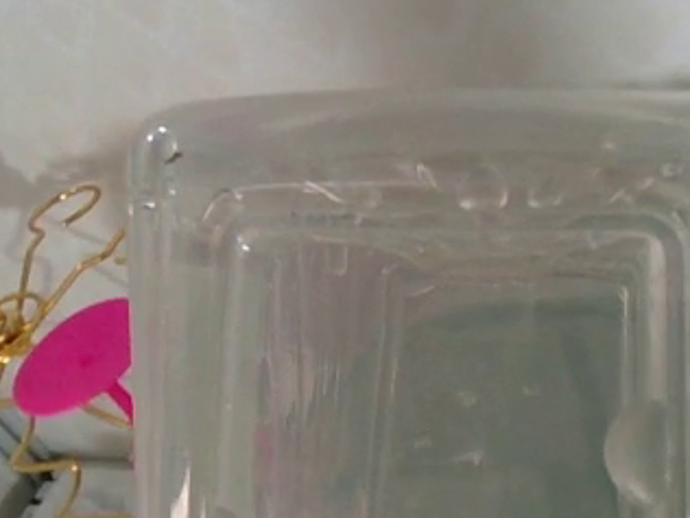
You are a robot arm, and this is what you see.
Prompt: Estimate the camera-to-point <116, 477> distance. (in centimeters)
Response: Approximately 84.4 cm

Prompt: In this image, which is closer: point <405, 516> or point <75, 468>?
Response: Point <405, 516>

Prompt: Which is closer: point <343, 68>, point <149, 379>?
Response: Point <149, 379>

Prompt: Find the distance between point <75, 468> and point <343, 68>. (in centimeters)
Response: Approximately 53.9 cm

